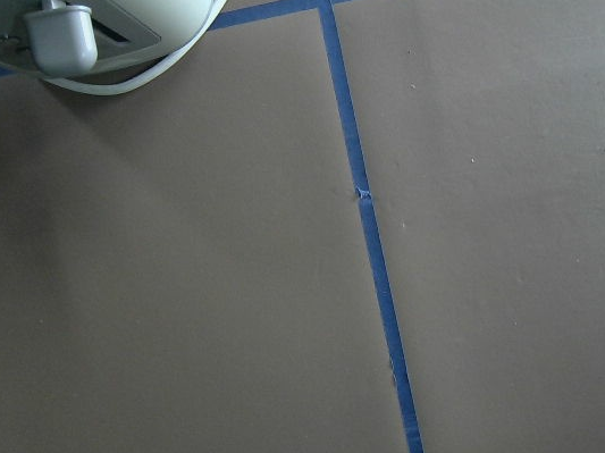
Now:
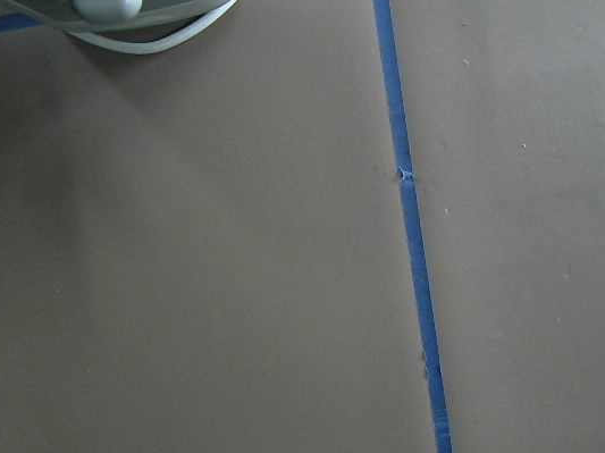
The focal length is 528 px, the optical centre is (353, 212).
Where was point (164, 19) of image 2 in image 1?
[128, 63]
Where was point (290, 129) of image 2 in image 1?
[252, 157]
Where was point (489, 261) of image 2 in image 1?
[447, 271]
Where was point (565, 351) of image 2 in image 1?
[524, 352]
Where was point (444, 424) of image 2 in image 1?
[414, 428]
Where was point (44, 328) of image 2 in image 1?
[30, 358]
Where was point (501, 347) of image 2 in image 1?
[463, 352]
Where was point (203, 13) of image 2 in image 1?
[165, 54]
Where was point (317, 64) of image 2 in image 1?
[275, 95]
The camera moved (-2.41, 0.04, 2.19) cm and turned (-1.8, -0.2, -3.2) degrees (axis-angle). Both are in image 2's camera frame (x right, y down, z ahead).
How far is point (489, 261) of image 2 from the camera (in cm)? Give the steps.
Same point in image 1: (447, 271)
Lens distortion: small
Corrected for the turn = (447, 271) rotated by (1.8, 0.2, 3.2) degrees = (446, 259)
Parallax in x = 446 − 489 = -43 px
Pixels from centre = 446 − 353 = 93 px
Depth = (focal length × move right − pixels from centre × move ahead) ÷ parallax = (528 × (-2.41) − 93 × 2.19) ÷ (-43) = (-1272.48 − 203.67) ÷ (-43) = -1476.15 ÷ (-43) = 34.3 cm
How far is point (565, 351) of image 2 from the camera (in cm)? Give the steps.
Same point in image 1: (524, 352)
Lens distortion: small
Corrected for the turn = (524, 352) rotated by (1.8, 0.2, 3.2) degrees = (517, 344)
Parallax in x = 517 − 565 = -48 px
Pixels from centre = 517 − 353 = 164 px
Depth = (focal length × move right − pixels from centre × move ahead) ÷ parallax = (528 × (-2.41) − 164 × 2.19) ÷ (-48) = (-1272.48 − 359.16) ÷ (-48) = -1631.64 ÷ (-48) = 34.0 cm
